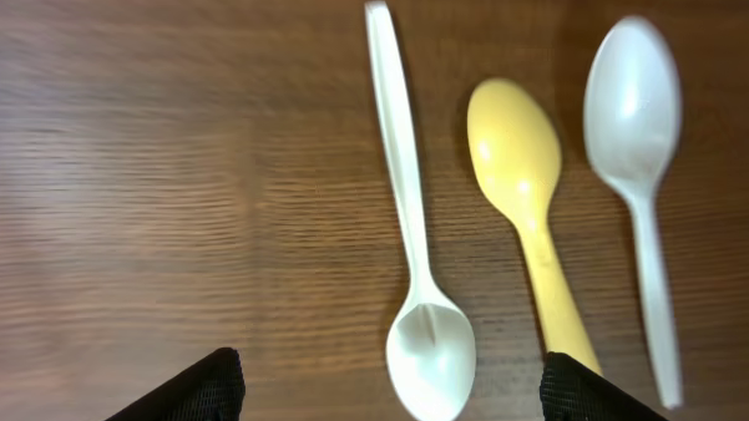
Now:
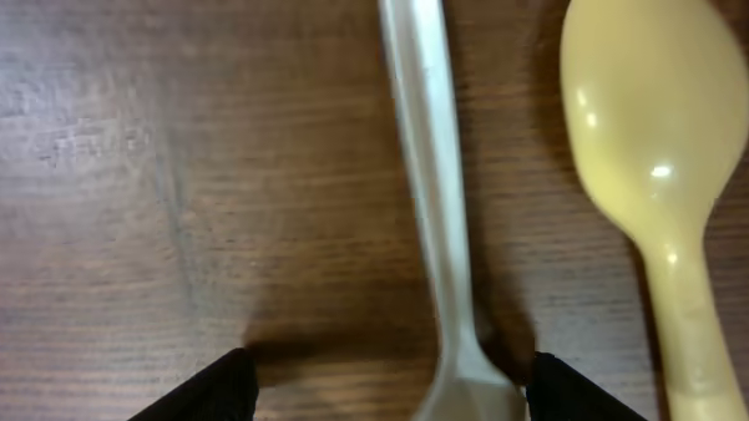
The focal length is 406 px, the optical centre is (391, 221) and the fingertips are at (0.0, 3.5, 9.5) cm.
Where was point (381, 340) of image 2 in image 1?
[371, 282]
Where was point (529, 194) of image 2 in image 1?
[455, 196]
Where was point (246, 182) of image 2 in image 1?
[297, 185]
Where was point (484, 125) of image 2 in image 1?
[431, 157]
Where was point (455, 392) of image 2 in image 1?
[417, 310]
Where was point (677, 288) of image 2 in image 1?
[536, 249]
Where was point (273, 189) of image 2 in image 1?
[313, 189]
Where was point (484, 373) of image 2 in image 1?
[434, 298]
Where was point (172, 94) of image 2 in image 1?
[258, 135]
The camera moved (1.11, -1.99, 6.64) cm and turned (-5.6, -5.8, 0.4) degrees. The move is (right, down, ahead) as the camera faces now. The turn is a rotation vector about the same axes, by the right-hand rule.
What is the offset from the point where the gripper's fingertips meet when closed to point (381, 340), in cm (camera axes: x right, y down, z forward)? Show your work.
Same point in image 1: (371, 282)
Lens distortion: small
Corrected for the turn = (371, 282) rotated by (5.6, 5.8, -0.4) degrees = (412, 242)
Shift in y = 242 - 340 = -98 px
Pixels from centre = 242 - 221 = 21 px
Depth = (focal length * move down - pixels from centre * move ahead) / shift = (406 * (-1.99) - 21 * 6.64) / (-98) = (-807.94 - 139.44) / (-98) = -947.38 / (-98) = 9.7 cm
Right of the camera = (x - centre x) * depth / focal length = (381 - 391) * 9.7 / 406 = -0.2 cm
Down from the camera = (y - centre y) * depth / focal length = (340 - 221) * 9.7 / 406 = 2.8 cm
From the fingertips = (right, down, depth) - fingertips = (-0.2, 2.8, 9.7) - (0.0, 3.5, 9.5) = (-0.2, -0.7, 0.2) cm
Between the fingers? yes
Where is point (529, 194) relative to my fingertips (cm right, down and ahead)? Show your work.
Same point in image 1: (455, 196)
Lens distortion: small
Corrected for the turn = (455, 196) rotated by (5.6, 5.8, -0.4) degrees = (499, 154)
Shift in y = 154 - 194 = -40 px
Pixels from centre = 154 - 221 = -67 px
Depth = (focal length * move down - pixels from centre * move ahead) / shift = (406 * (-1.99) - (-67) * 6.64) / (-40) = (-807.94 - (-444.88)) / (-40) = -363.06 / (-40) = 9.1 cm
Right of the camera = (x - centre x) * depth / focal length = (529 - 391) * 9.1 / 406 = 3.1 cm
Down from the camera = (y - centre y) * depth / focal length = (194 - 221) * 9.1 / 406 = -0.6 cm
From the fingertips = (right, down, depth) - fingertips = (3.1, -0.6, 9.1) - (0.0, 3.5, 9.5) = (3.1, -4.1, -0.4) cm
Between the fingers? no
